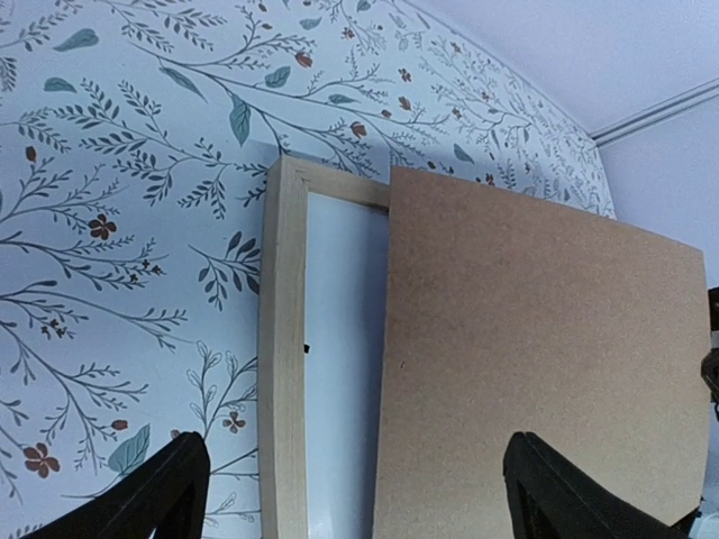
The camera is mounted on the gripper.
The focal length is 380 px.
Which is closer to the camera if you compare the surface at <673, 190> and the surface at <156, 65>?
The surface at <156, 65>
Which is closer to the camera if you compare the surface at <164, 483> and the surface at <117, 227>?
The surface at <164, 483>
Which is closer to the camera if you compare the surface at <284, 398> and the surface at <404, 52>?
The surface at <284, 398>
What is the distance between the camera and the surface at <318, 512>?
18.9cm
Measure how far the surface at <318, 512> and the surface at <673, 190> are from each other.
86.3cm
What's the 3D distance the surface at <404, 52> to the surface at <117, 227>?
32.6cm
